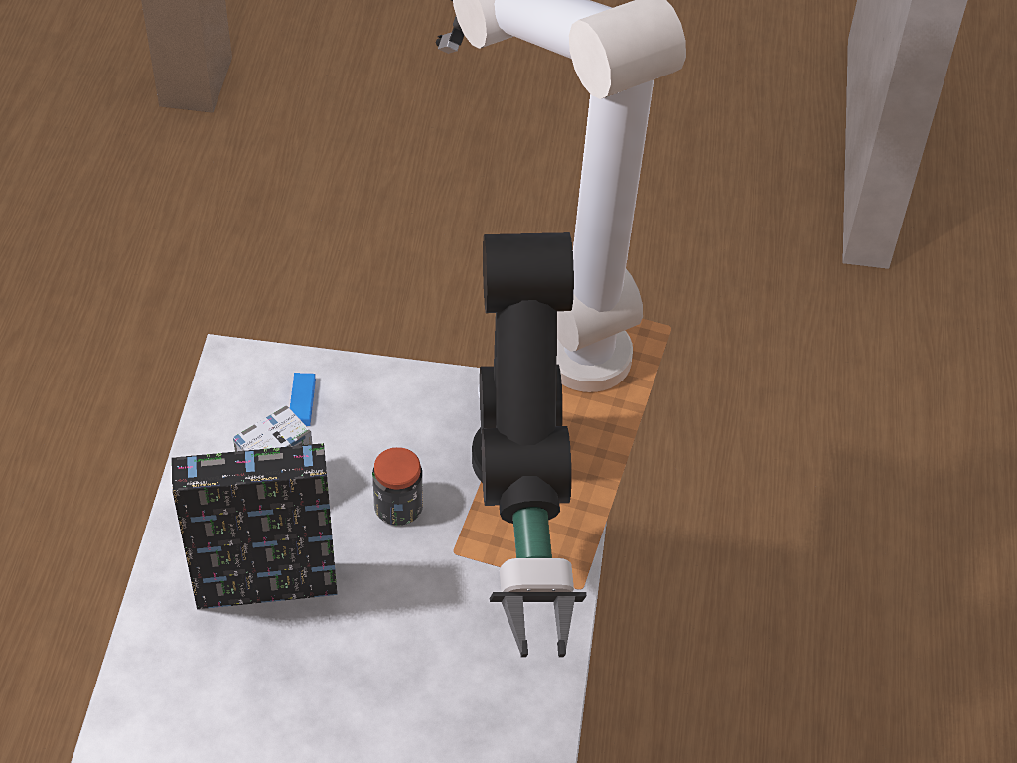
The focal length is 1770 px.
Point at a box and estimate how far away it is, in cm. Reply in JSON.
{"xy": [255, 525], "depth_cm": 239.6}
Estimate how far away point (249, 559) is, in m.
2.459
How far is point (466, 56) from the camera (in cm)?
465.4
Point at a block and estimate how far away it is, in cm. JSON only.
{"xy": [303, 396], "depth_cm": 276.4}
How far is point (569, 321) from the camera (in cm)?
270.3
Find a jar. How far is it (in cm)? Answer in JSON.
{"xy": [397, 486], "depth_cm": 256.1}
